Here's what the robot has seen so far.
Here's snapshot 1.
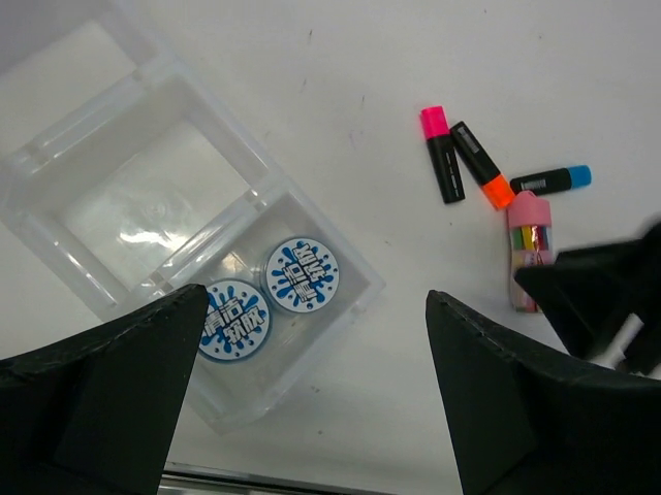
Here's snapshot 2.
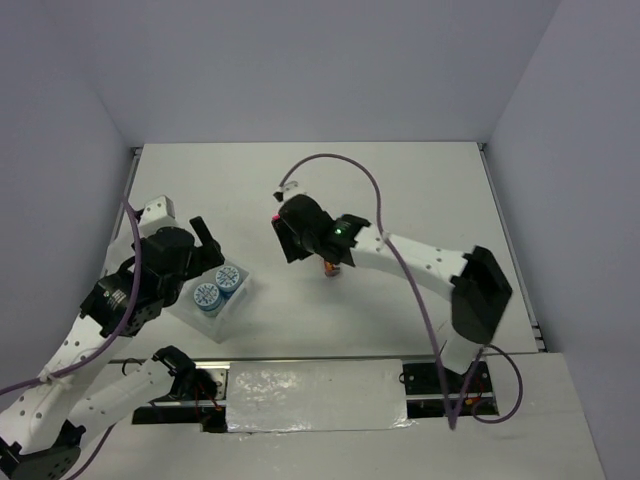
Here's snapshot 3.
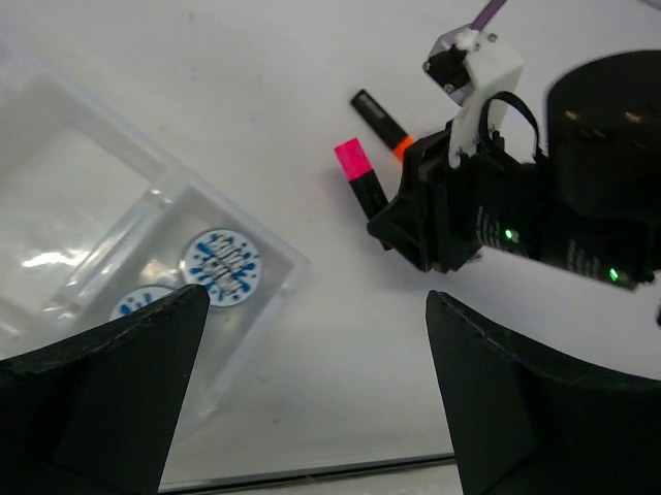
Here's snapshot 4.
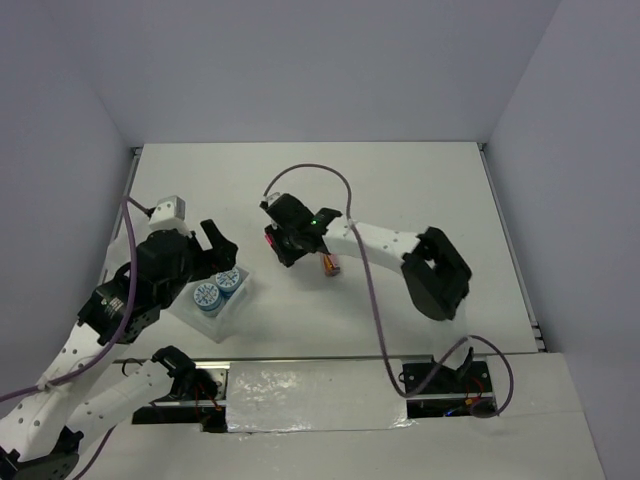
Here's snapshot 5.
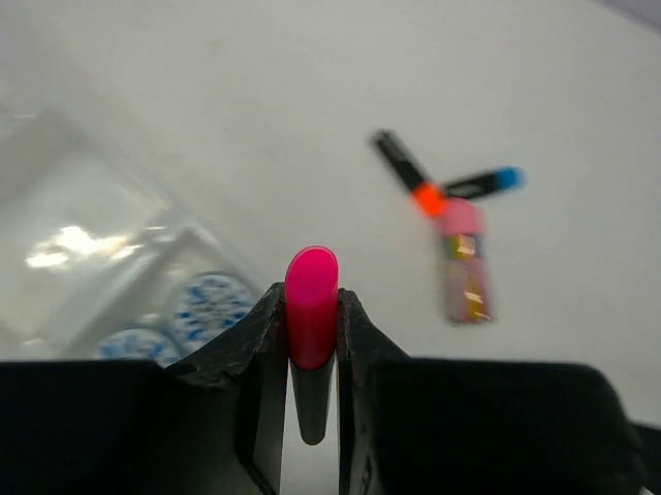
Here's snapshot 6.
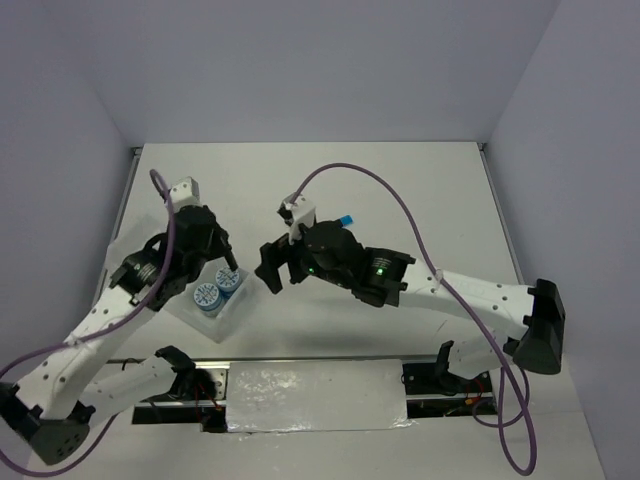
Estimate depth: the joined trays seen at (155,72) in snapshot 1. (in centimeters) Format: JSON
{"result_cm": 30.0}

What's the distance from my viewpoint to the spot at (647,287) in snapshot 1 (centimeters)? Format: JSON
{"result_cm": 20.2}

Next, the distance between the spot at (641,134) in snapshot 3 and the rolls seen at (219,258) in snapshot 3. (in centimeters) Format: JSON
{"result_cm": 25.9}

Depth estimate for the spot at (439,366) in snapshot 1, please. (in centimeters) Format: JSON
{"result_cm": 13.1}

